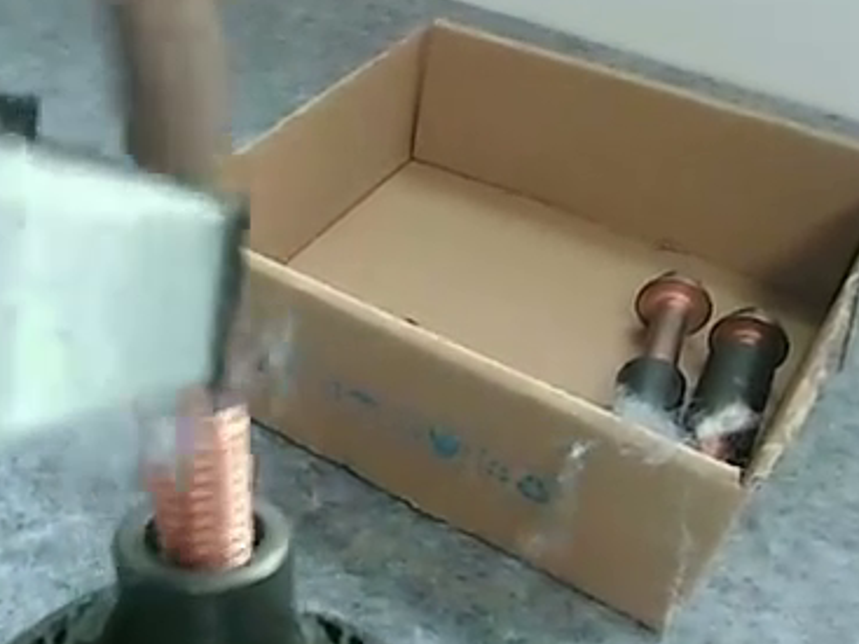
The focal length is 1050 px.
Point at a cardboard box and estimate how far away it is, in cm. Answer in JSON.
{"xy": [466, 211], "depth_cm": 35.7}
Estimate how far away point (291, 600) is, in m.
0.107
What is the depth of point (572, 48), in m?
0.458
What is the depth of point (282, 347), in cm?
25.5
